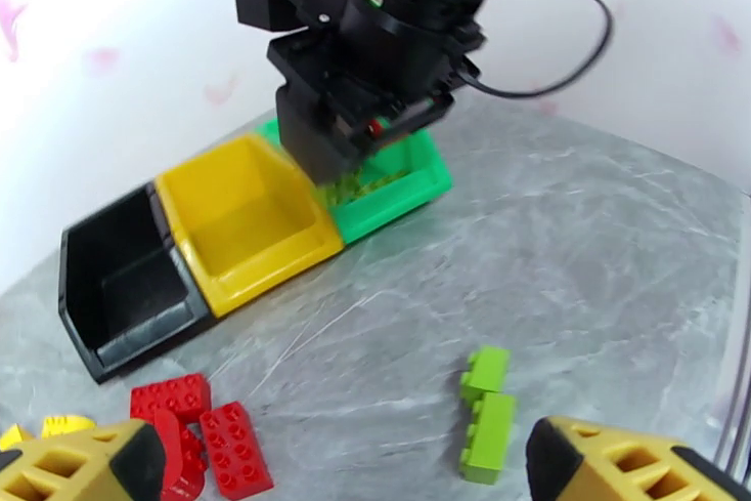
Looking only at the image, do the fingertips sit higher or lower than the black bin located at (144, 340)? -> The fingertips are lower in the image.
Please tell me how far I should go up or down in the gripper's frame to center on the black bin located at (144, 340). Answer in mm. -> It's 130mm down in the gripper's frame.
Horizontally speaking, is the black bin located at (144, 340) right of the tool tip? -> no
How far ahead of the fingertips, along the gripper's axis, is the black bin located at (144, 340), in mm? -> The black bin located at (144, 340): 176mm.
